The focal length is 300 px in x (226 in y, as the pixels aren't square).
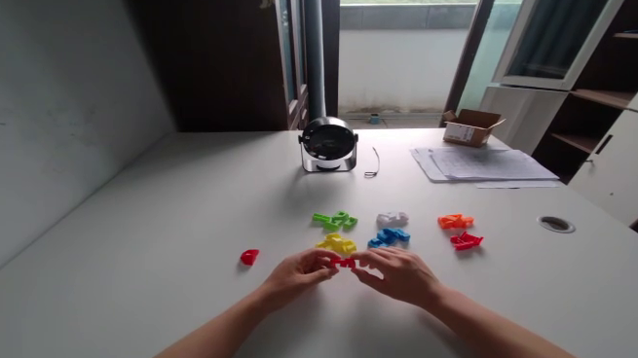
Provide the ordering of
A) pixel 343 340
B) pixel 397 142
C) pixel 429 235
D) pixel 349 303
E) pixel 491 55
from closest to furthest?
pixel 343 340 < pixel 349 303 < pixel 429 235 < pixel 397 142 < pixel 491 55

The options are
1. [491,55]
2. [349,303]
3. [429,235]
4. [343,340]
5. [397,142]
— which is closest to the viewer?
[343,340]

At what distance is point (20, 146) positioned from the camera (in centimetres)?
60.8

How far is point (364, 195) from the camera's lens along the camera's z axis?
73.8 cm

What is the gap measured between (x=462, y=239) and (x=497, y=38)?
6.912 ft

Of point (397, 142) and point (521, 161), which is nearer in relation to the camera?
point (521, 161)

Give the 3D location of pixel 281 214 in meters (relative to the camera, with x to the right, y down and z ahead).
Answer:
(-0.087, 0.111, 0.707)

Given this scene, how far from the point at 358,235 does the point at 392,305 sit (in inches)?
7.48

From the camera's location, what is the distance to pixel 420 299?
396mm

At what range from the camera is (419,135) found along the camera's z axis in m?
1.12

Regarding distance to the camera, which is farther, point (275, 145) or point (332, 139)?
point (275, 145)

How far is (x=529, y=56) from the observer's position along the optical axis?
1818mm

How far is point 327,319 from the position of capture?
425mm

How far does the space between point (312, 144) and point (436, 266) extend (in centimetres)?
46.6

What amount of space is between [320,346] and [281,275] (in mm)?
135

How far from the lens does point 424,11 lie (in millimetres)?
2624

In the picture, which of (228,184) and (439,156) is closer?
(228,184)

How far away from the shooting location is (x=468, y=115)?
1024mm

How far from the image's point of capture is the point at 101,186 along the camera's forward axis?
814 mm

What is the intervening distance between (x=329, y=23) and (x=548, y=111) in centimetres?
145.3

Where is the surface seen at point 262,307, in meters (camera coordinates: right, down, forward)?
(-0.076, 0.229, 0.393)

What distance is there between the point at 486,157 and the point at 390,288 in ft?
2.32

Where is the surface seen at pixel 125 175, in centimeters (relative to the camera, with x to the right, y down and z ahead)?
(-54.5, -1.1, 87.5)
